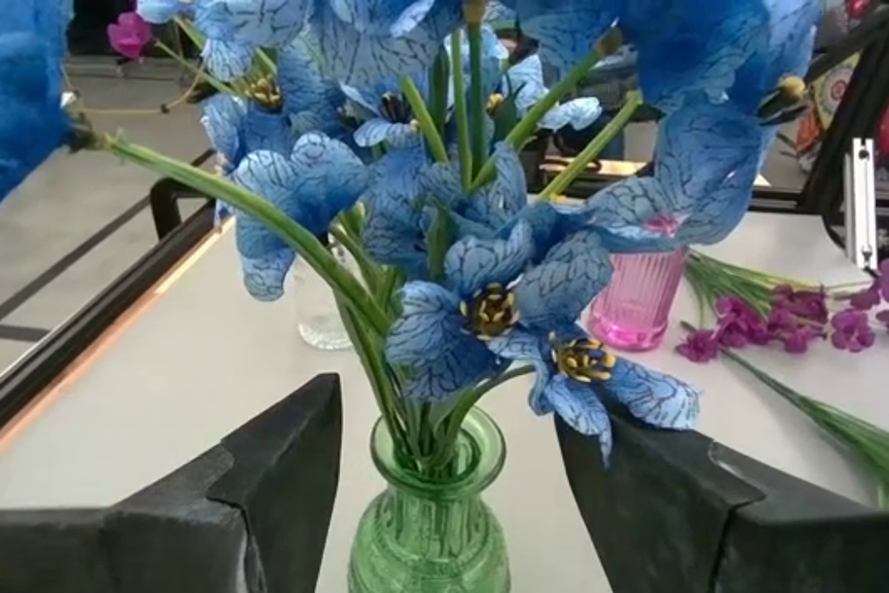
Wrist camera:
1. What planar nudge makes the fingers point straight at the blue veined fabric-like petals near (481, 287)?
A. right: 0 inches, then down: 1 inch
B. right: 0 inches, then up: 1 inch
B. right: 0 inches, then up: 1 inch
